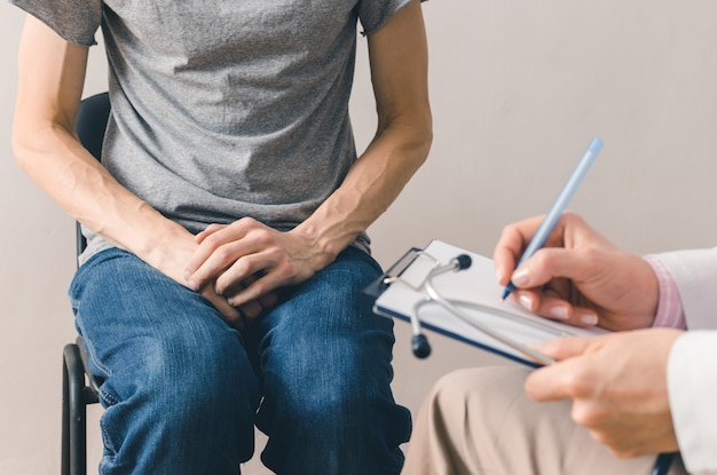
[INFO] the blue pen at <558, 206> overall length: 6.2 in
